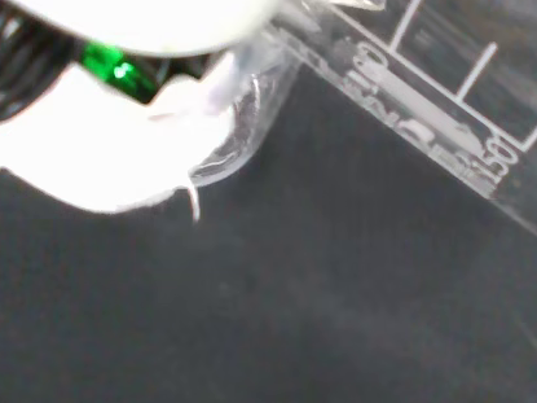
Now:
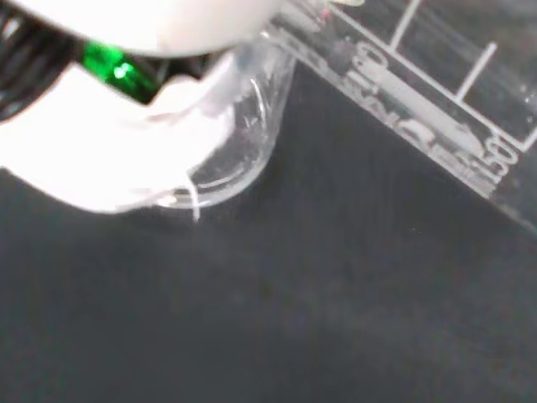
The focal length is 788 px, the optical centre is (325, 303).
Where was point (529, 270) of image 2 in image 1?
[513, 272]
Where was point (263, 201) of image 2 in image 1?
[254, 191]
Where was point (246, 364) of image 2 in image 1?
[233, 359]
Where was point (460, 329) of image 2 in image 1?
[443, 330]
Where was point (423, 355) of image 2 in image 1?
[408, 355]
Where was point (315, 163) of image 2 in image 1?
[307, 154]
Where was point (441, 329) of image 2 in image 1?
[426, 329]
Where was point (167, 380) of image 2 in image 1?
[153, 373]
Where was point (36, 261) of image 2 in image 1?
[19, 245]
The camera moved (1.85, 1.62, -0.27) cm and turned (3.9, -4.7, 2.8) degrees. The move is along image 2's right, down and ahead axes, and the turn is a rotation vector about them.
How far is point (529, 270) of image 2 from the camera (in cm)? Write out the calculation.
Match in image 1: (513, 272)
Lens distortion: small
Without the rotation = (513, 272) rotated by (-3.9, 4.7, -2.8) degrees = (582, 315)
Parallax in x = 582 - 529 = 53 px
Pixels from centre = 582 - 325 = 257 px
Depth = (focal length * move right - pixels from centre * move ahead) / parallax = (788 * 1.85 - 257 * (-0.27)) / 53 = (1457.8 - (-69.39)) / 53 = 1527.19 / 53 = 28.8 cm
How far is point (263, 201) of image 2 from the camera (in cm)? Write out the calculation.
Match in image 1: (254, 191)
Lens distortion: small
Without the rotation = (254, 191) rotated by (-3.9, 4.7, -2.8) degrees = (315, 248)
Parallax in x = 315 - 263 = 52 px
Pixels from centre = 315 - 325 = -10 px
Depth = (focal length * move right - pixels from centre * move ahead) / parallax = (788 * 1.85 - (-10) * (-0.27)) / 52 = (1457.8 - 2.7) / 52 = 1455.1 / 52 = 28.0 cm
